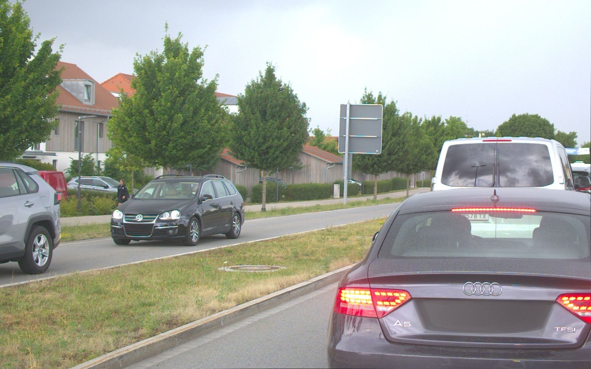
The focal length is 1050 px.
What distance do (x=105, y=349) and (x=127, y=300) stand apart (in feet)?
10.0

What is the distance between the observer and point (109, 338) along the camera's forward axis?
353 inches

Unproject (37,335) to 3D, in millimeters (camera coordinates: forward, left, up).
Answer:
(9242, 2242, -1351)

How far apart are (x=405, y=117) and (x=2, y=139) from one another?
48.4 m

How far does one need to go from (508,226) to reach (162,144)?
1300 inches

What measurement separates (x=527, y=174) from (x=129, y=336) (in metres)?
6.40

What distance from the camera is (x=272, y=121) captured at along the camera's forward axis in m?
50.3

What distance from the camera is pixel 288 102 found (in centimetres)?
4976

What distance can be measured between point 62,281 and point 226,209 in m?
9.44

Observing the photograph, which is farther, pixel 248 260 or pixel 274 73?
pixel 274 73

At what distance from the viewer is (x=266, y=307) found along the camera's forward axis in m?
11.2

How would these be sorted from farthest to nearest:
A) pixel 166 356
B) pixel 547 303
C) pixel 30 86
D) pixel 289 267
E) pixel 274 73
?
pixel 274 73
pixel 30 86
pixel 289 267
pixel 166 356
pixel 547 303

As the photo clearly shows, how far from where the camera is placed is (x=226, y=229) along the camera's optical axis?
22823 millimetres

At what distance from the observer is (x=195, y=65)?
126ft

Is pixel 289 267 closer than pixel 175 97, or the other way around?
pixel 289 267

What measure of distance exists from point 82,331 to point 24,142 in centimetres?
1874

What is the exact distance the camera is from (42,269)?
601 inches

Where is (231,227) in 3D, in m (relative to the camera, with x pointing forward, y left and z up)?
(23.03, 1.36, -1.02)

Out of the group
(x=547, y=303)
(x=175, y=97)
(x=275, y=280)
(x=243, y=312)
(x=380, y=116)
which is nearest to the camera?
(x=547, y=303)

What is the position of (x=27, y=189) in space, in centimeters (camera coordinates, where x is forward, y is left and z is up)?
(1544, 389, -12)

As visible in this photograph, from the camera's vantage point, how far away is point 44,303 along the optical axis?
11257 mm

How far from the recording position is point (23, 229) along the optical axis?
14.7m

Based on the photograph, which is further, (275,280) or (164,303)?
(275,280)
